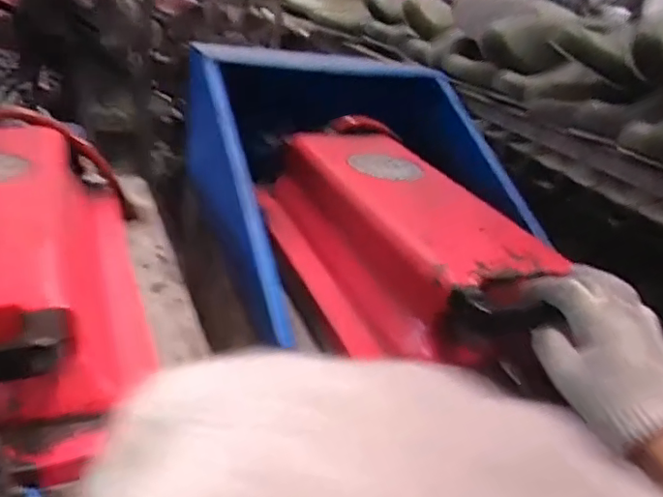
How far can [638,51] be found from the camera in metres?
0.655

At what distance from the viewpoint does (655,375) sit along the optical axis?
427 mm

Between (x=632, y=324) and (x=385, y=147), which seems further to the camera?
(x=385, y=147)

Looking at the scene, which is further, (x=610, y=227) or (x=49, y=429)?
(x=610, y=227)

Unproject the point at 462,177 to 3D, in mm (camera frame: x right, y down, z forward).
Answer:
(202, -110, 904)

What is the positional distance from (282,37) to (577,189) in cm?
123.3

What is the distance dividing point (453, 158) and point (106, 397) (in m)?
0.665

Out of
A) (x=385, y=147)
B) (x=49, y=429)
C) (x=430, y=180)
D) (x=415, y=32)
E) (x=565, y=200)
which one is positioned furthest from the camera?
(x=565, y=200)

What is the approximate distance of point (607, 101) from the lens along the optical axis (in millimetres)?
814

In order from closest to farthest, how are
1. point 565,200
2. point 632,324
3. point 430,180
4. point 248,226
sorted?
point 632,324
point 248,226
point 430,180
point 565,200

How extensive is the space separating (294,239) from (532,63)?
452mm

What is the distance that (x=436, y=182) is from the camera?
707 millimetres

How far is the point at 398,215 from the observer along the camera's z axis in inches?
24.15

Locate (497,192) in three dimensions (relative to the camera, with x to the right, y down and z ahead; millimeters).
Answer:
(233, -78, 823)

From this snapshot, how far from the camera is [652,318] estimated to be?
1.571ft

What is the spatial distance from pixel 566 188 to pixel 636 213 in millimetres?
296

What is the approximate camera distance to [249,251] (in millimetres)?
620

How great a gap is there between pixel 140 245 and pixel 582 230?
0.973 metres

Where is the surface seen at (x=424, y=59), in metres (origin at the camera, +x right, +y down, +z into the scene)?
(0.167, -0.340, 1.052)

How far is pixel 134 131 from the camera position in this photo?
198.5cm

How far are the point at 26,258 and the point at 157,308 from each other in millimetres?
204

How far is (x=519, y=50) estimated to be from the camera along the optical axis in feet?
2.809

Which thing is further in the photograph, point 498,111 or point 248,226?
point 498,111
